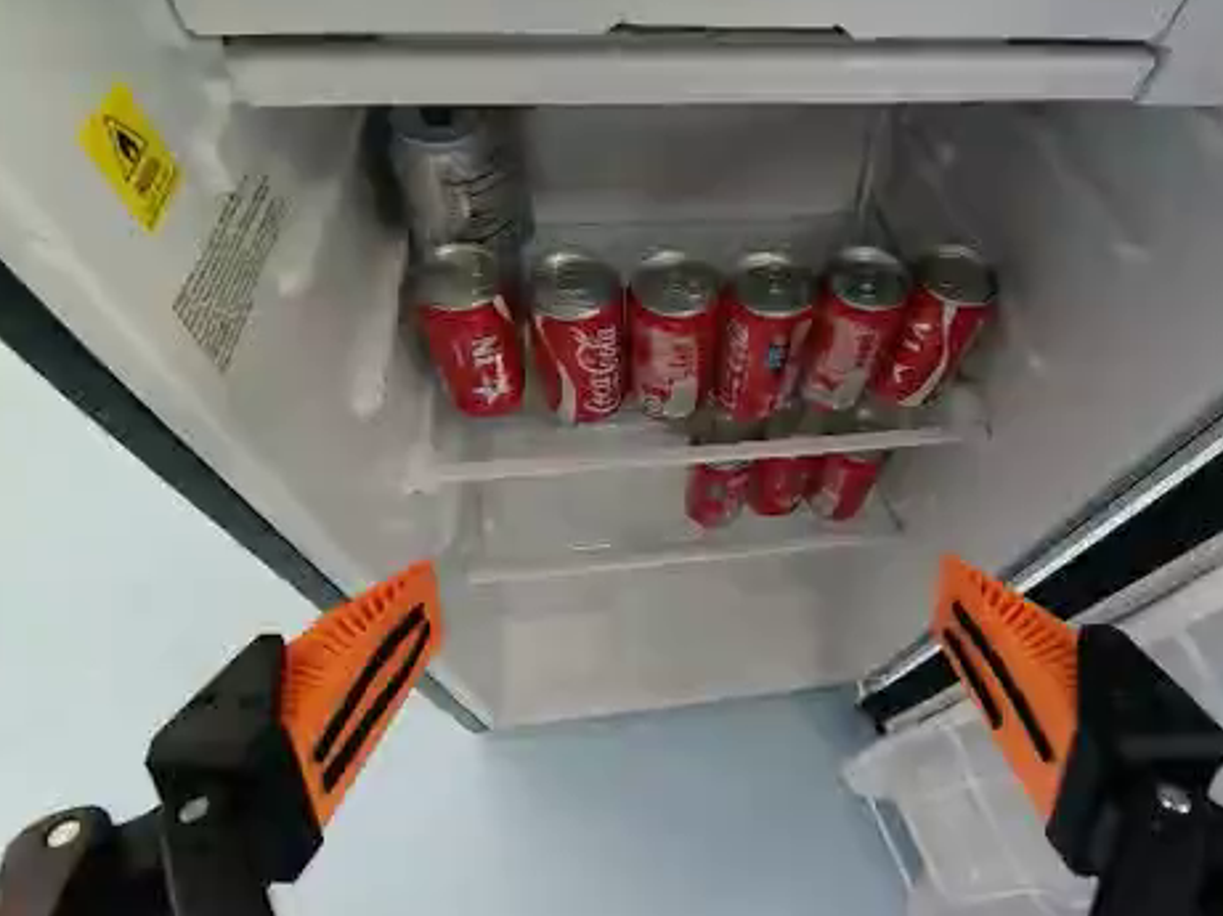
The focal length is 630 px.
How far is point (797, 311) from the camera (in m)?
0.36
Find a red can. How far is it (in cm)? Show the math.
Pixel: (465, 317)
Edges: (443, 245), (497, 414)
Span in the image = sqrt((497 - 443)^2 + (414 - 245)^2) = 177 px
Physical span: about 10.7 cm
Distance from the camera = focal length * physical span / span in the image = 630 * 10.7 / 177 = 38.1 cm
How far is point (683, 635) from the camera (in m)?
0.69
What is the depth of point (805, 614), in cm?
71.1
